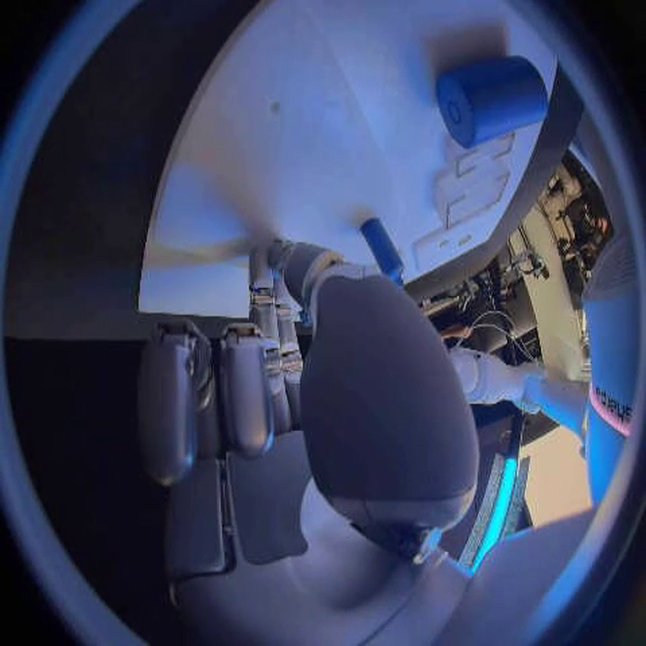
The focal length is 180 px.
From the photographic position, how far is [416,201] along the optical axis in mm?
132

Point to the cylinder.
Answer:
[491, 98]

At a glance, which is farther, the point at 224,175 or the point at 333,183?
the point at 333,183

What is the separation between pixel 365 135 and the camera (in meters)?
0.08

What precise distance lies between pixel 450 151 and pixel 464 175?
21mm

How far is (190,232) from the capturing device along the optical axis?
0.09 metres

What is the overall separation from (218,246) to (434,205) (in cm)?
19.0

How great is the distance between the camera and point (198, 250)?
109 mm

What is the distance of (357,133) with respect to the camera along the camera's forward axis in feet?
0.24

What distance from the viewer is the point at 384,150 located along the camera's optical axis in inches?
3.36

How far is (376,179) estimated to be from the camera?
0.10 metres

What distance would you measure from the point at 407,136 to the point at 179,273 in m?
0.18

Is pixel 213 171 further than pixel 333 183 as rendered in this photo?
No

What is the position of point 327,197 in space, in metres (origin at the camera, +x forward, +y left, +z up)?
(0.108, -0.006, 0.065)

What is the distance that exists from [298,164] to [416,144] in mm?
75

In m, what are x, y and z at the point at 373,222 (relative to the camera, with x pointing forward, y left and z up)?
(0.124, -0.040, 0.059)

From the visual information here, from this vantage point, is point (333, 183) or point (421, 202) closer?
point (333, 183)

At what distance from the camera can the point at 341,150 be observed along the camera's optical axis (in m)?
0.08
